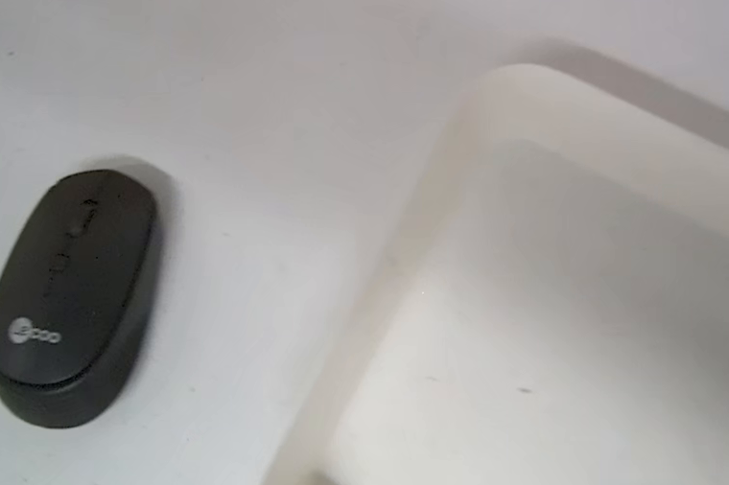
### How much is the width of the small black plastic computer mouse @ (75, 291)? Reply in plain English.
The small black plastic computer mouse @ (75, 291) measures 5.8 cm across.

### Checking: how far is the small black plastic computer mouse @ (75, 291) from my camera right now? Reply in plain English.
The depth of the small black plastic computer mouse @ (75, 291) is 24.6 cm.

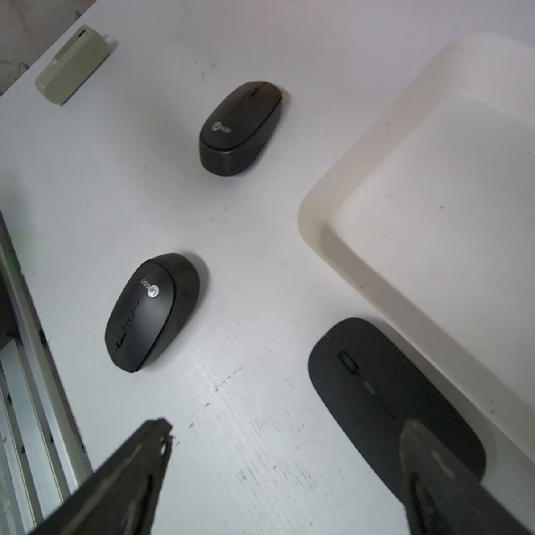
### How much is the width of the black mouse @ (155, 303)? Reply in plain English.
The black mouse @ (155, 303) measures 5.7 cm across.

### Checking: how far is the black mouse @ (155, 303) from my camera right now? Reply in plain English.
The depth of the black mouse @ (155, 303) is 23.5 cm.

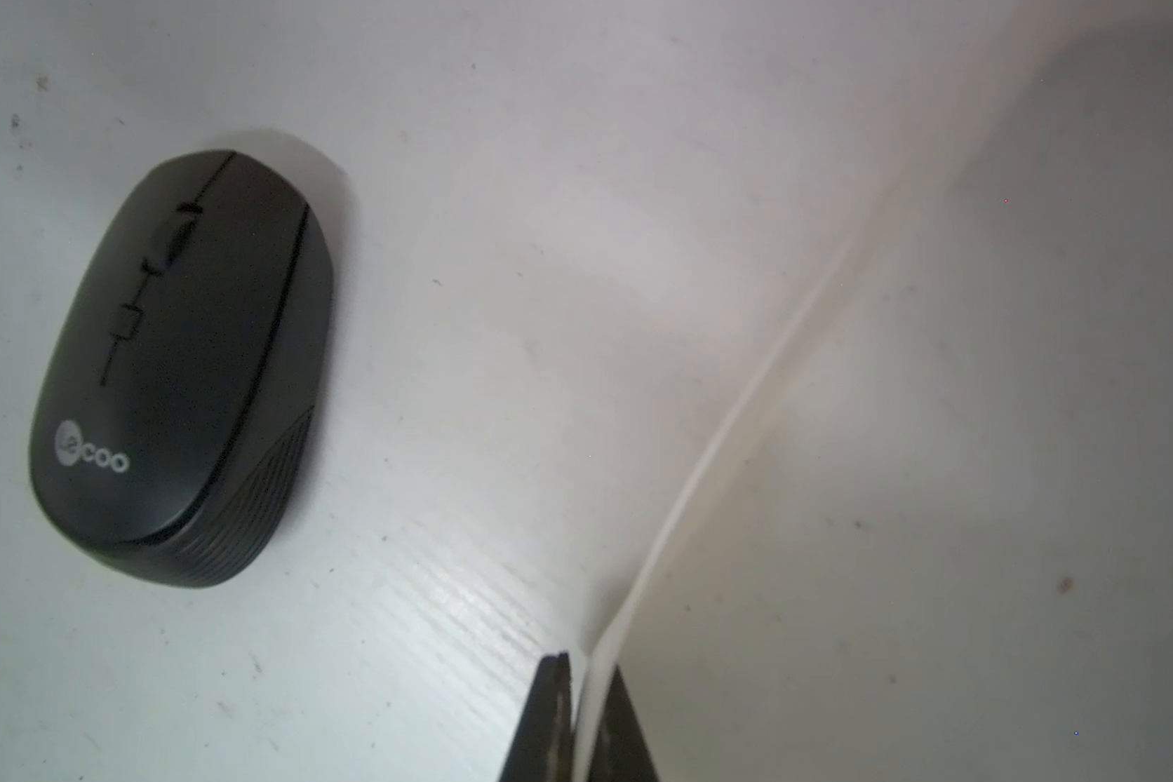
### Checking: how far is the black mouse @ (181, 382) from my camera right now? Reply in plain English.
The depth of the black mouse @ (181, 382) is 9.5 cm.

